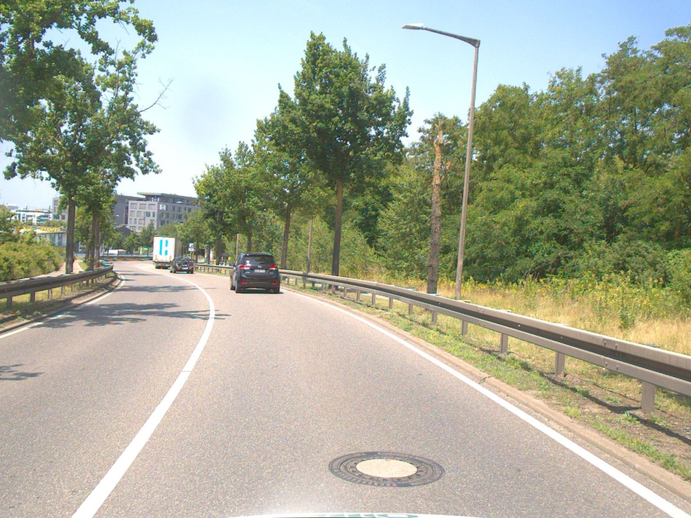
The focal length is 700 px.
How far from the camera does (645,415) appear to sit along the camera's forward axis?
22.0 feet

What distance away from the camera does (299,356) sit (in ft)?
35.1

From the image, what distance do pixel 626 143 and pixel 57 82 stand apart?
25.7 m

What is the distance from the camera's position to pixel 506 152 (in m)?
38.5

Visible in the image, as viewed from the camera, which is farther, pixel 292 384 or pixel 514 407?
pixel 292 384

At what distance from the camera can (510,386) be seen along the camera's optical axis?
322 inches

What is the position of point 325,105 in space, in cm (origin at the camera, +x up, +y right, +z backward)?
(558, -76, -2650)

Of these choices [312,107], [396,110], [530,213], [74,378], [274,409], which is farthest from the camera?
[530,213]

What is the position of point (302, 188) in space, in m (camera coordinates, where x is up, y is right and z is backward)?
(4.02, -2.55, -41.57)

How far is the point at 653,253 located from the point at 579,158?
9069mm

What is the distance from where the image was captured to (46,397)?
296 inches

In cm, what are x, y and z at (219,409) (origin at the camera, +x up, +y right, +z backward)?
(-145, -128, -705)

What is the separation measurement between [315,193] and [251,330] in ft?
80.5

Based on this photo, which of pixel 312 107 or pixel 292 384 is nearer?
pixel 292 384

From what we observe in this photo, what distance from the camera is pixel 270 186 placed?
41.5 meters

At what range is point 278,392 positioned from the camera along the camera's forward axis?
8016 millimetres

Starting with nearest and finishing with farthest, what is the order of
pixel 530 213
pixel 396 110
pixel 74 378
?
pixel 74 378 < pixel 396 110 < pixel 530 213

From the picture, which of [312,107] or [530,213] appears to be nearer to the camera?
[312,107]

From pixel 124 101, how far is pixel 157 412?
2209cm

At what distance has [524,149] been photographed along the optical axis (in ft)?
129

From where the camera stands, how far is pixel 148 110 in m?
27.2

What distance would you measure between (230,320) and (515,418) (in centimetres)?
1049

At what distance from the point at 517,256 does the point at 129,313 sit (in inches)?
849
